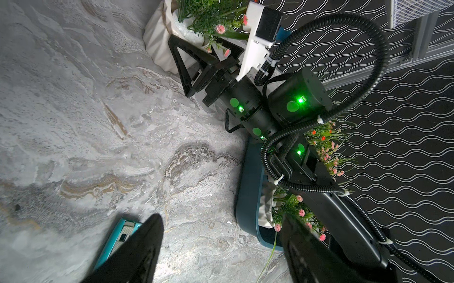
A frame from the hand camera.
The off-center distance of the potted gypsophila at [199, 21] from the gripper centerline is 1.4 inches to the left.
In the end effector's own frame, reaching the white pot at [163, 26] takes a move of 3.3 inches to the left, 4.5 inches up and 7.8 inches forward.
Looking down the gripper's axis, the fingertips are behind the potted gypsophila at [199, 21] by 8.3 inches.
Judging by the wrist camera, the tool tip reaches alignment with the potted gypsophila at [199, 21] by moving up.
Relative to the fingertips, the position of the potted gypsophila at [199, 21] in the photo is higher.
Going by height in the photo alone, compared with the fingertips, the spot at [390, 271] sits lower.
